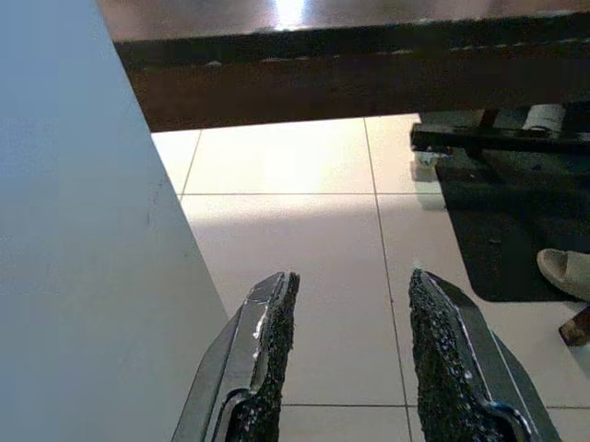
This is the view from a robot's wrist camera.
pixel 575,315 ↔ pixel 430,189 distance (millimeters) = 445
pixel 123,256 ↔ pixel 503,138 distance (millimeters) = 1062
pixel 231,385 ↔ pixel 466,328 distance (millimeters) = 50
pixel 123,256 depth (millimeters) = 194
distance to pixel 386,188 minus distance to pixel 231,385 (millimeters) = 973
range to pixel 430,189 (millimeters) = 1045
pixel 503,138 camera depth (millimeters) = 1008
